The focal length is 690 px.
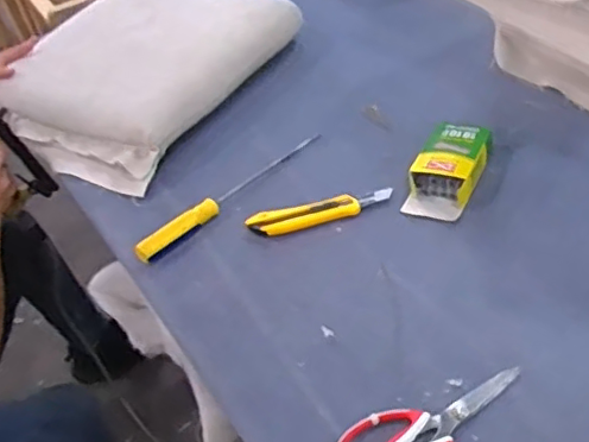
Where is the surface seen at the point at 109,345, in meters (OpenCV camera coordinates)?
(-0.479, 0.330, 1.874)

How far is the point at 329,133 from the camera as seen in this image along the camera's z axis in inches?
39.69

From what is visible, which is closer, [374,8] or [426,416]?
[426,416]

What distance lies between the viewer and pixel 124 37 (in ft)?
4.003

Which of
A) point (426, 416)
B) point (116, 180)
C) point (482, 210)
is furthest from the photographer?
point (116, 180)

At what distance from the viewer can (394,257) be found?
31.80 inches

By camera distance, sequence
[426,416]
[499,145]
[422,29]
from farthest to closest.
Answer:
[422,29] > [499,145] > [426,416]

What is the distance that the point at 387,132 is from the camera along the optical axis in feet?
3.316

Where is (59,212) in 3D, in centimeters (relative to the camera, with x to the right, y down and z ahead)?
(-45.7, -1.6, 142.4)

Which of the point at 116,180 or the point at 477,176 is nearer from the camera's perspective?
the point at 477,176

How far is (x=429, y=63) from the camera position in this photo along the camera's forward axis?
3.621 feet

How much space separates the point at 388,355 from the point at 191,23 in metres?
0.789

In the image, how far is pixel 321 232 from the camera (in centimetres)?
86.5

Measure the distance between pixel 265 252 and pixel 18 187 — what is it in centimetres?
61.4

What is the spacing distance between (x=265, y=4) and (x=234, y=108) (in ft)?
0.989

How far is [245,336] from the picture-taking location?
791 millimetres

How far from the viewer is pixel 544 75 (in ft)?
3.263

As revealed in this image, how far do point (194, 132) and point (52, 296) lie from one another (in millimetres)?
751

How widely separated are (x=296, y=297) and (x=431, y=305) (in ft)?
0.523

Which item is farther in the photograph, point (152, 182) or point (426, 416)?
point (152, 182)

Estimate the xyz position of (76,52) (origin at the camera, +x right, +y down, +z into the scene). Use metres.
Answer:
(-0.360, -0.281, 1.214)

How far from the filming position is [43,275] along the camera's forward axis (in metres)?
1.530

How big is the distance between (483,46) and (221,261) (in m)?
0.567
